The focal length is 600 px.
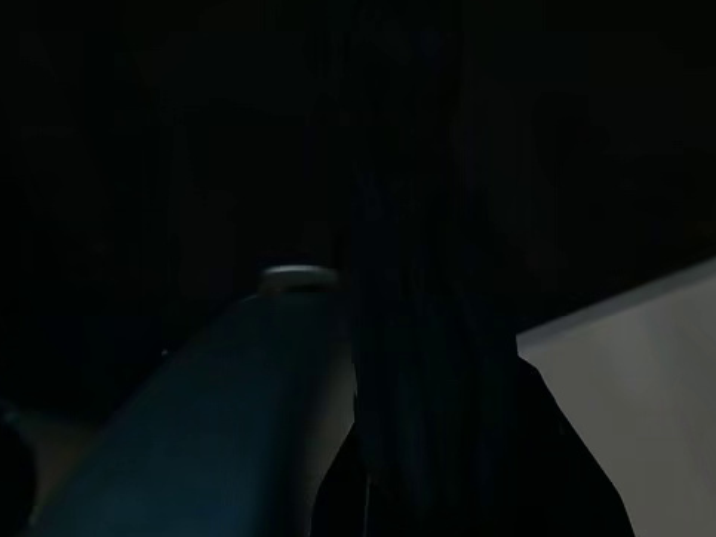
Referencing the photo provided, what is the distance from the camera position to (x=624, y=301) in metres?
0.623

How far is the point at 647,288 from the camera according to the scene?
0.622m

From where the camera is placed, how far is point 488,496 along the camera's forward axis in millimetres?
66

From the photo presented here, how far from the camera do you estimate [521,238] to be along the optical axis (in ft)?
2.048
